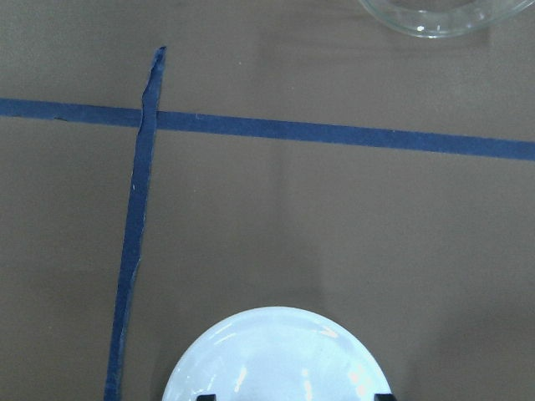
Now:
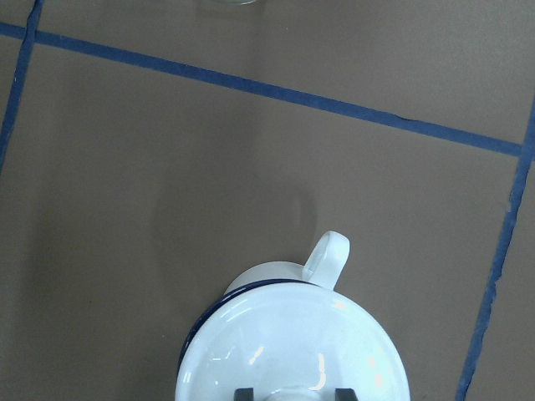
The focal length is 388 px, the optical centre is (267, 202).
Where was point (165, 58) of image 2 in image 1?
[360, 124]
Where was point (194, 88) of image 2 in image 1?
[411, 162]
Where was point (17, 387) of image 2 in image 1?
out of view
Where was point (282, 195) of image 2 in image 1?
out of view
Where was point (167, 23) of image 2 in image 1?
[354, 75]
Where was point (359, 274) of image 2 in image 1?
out of view
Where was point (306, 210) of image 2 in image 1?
out of view
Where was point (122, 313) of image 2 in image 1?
out of view
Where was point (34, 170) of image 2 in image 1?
[180, 323]
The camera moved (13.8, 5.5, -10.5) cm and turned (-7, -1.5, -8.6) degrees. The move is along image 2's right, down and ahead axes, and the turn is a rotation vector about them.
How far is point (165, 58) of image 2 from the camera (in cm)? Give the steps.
Match in image 1: (360, 124)
Lens distortion: small
Without the rotation = (360, 124) rotated by (7, 1.5, 8.6) degrees = (389, 89)
Shift in x = 389 - 165 = 224 px
Pixels from centre = 389 - 267 = 122 px
Depth = (focal length × move right - pixels from centre × move ahead) / shift = (388 × 13.8 - 122 × (-10.5)) / 224 = (5354.4 - (-1281)) / 224 = 6635.4 / 224 = 29.6 cm
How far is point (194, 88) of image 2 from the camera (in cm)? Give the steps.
Match in image 1: (411, 162)
Lens distortion: small
Without the rotation = (411, 162) rotated by (7, 1.5, 8.6) degrees = (433, 136)
Shift in x = 433 - 194 = 239 px
Pixels from centre = 433 - 267 = 166 px
Depth = (focal length × move right - pixels from centre × move ahead) / shift = (388 × 13.8 - 166 × (-10.5)) / 239 = (5354.4 - (-1743)) / 239 = 7097.4 / 239 = 29.7 cm
